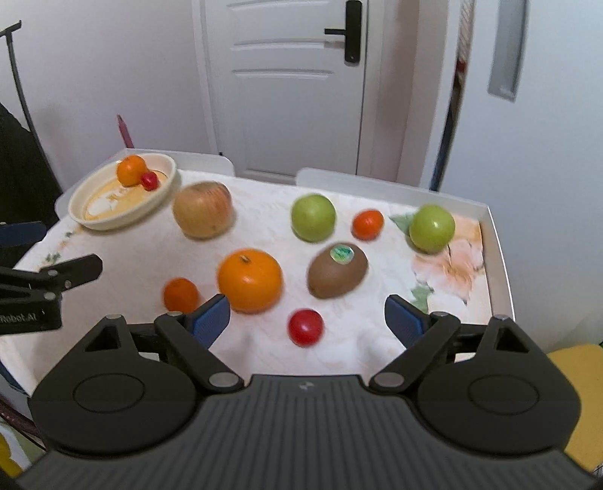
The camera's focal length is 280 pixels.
What's the grasp width for the big orange at <250, 279>?
1) 10.2cm
2) 6.0cm
-> 2) 6.0cm
what is distance of the big orange at <250, 279> to the camera
1) 44.1cm
2) 23.6cm
3) 12.7cm
4) 82.4cm
-> 2) 23.6cm
